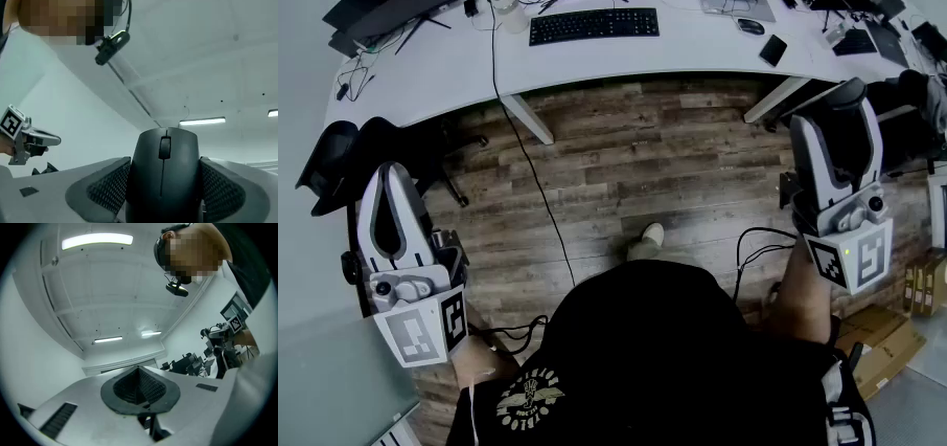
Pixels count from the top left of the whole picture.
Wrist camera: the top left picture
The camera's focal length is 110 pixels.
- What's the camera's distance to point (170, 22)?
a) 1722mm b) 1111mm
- a)
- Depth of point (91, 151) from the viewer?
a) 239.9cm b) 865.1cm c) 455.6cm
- a)
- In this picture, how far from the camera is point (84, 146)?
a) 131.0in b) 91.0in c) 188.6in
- b)
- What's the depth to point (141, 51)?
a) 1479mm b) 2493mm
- b)
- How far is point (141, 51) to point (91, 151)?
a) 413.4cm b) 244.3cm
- b)
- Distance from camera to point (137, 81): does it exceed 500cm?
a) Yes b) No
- b)
